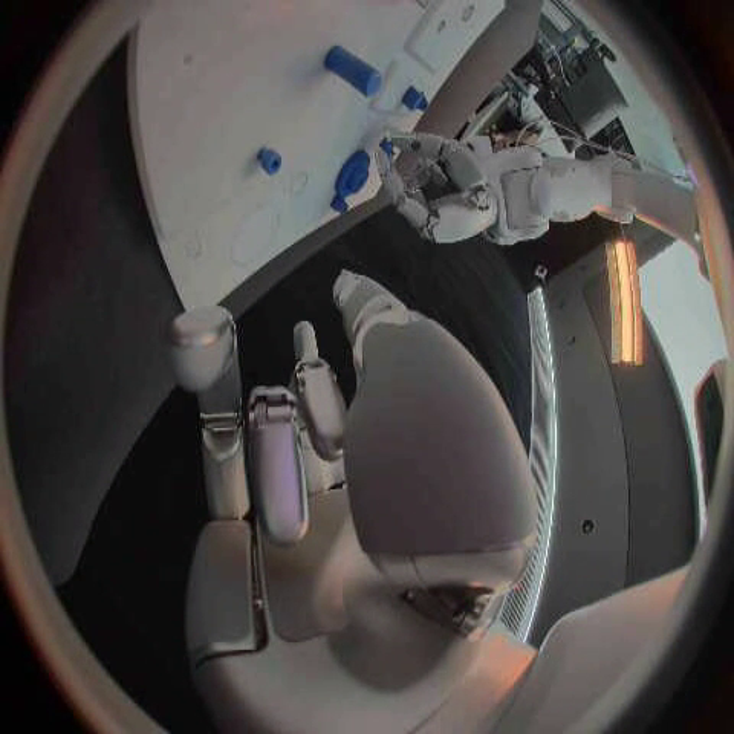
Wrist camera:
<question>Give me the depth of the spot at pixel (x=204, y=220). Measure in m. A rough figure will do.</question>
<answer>About 0.11 m</answer>
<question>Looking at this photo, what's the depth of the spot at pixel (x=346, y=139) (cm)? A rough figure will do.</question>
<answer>About 17 cm</answer>
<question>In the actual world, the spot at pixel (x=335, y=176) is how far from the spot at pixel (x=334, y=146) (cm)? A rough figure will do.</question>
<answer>About 5 cm</answer>
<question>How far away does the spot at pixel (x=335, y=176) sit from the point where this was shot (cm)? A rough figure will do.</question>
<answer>About 22 cm</answer>
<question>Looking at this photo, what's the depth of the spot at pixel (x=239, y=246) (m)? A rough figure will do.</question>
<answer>About 0.17 m</answer>
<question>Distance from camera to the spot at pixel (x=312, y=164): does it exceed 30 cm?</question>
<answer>No</answer>
